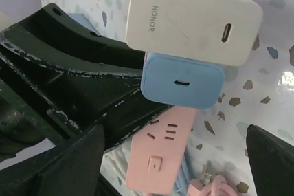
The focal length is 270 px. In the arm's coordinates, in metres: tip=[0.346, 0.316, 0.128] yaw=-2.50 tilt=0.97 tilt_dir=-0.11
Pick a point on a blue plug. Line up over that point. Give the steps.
Blue plug: at (182, 78)
Going straight down, the gripper lands at: (276, 95)
Gap right in the image: about 0.006 m (as if seen from straight overhead; perspective puts the point's pixel left of the landing spot)
Gap up in the image: about 0.031 m
Image right, in the arm's axes = (cos(yaw), sin(yaw)) = (cos(-2.50), sin(-2.50)) = (-0.801, -0.598)
Image up, in the arm's axes = (-sin(yaw), cos(yaw)) = (0.598, -0.801)
Move = gap right * image right + gap up * image up = 0.006 * (-0.801, -0.598) + 0.031 * (0.598, -0.801) = (0.014, -0.028) m
New position = tip + move = (0.346, 0.316) + (0.014, -0.028) = (0.360, 0.288) m
Distance to move = sqrt(0.014^2 + (-0.028)^2) = 0.031 m
Lined up already (within 0.02 m)? 0.031 >= 0.02, so no
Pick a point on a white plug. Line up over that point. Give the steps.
White plug: at (189, 16)
Going straight down, the gripper lands at: (276, 95)
Gap right in the image: about 0.020 m (as if seen from straight overhead; perspective puts the point's pixel left of the landing spot)
Gap up in the image: about 0.060 m
Image right, in the arm's axes = (cos(yaw), sin(yaw)) = (cos(-2.50), sin(-2.50)) = (-0.801, -0.598)
Image up, in the arm's axes = (-sin(yaw), cos(yaw)) = (0.598, -0.801)
Move = gap right * image right + gap up * image up = 0.020 * (-0.801, -0.598) + 0.060 * (0.598, -0.801) = (0.020, -0.060) m
New position = tip + move = (0.346, 0.316) + (0.020, -0.060) = (0.366, 0.256) m
Distance to move = sqrt(0.020^2 + (-0.060)^2) = 0.063 m
Lined up already (within 0.02 m)? 0.063 >= 0.02, so no
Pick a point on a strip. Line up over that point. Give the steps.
Strip: at (161, 147)
Going straight down, the gripper lands at: (276, 95)
Gap right in the image: about -0.048 m
Gap up in the image: about -0.036 m
Image right, in the arm's axes = (cos(yaw), sin(yaw)) = (cos(-2.50), sin(-2.50)) = (-0.801, -0.598)
Image up, in the arm's axes = (-sin(yaw), cos(yaw)) = (0.598, -0.801)
Move = gap right * image right + gap up * image up = -0.048 * (-0.801, -0.598) + (-0.036) * (0.598, -0.801) = (0.017, 0.058) m
New position = tip + move = (0.346, 0.316) + (0.017, 0.058) = (0.363, 0.374) m
Distance to move = sqrt(0.017^2 + 0.058^2) = 0.060 m
Lined up already (within 0.02 m)? 0.060 >= 0.02, so no
